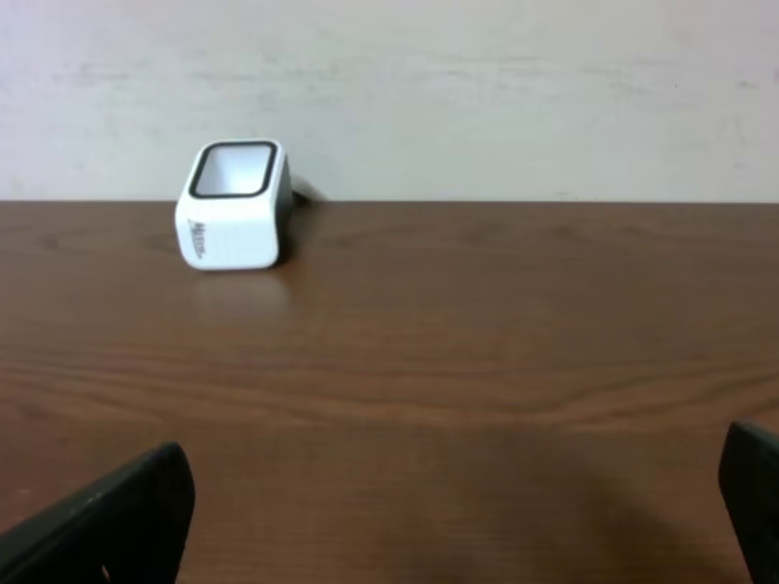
The Euclidean distance from the gripper fingertips to the white box-shaped barcode scanner at pixel x=232, y=210 is four hundred eleven millimetres.
